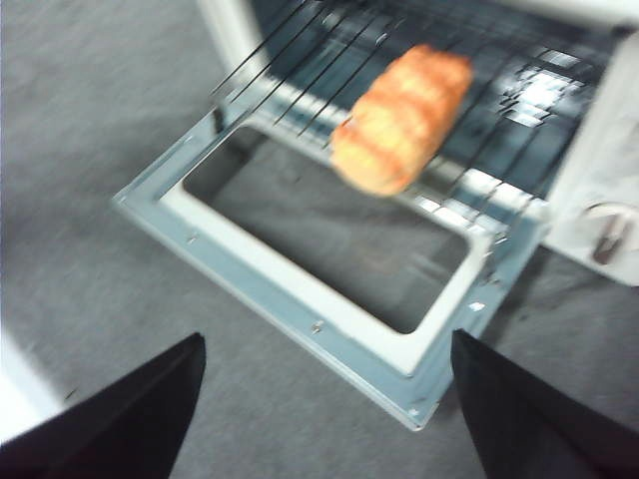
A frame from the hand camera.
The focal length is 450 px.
1. With respect to the TCP, which is closer, the oven at (369, 279) or the bread at (397, 125)? Tell me briefly.
Closest is the bread.
